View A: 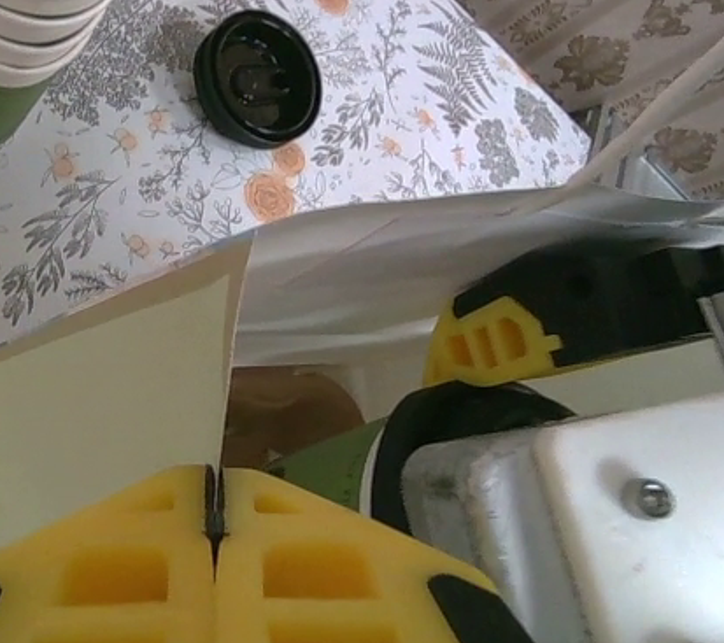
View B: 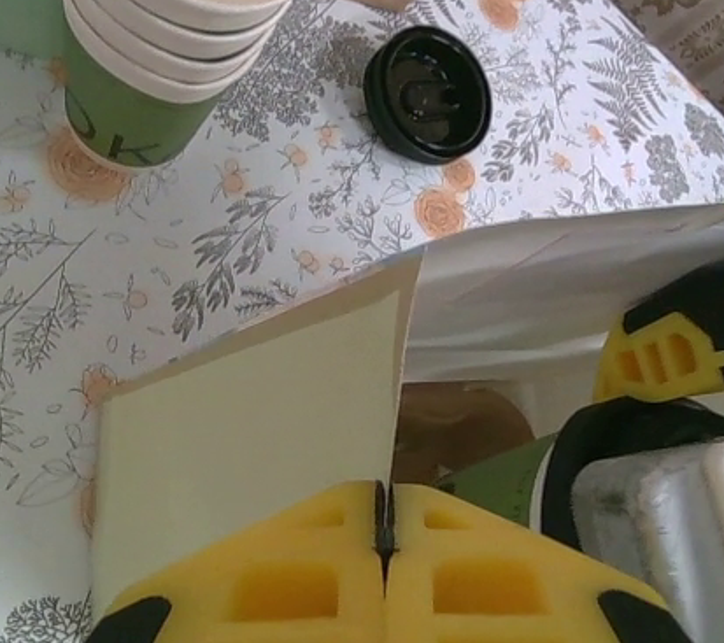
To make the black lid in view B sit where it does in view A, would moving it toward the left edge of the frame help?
yes
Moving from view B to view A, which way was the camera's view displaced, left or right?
right
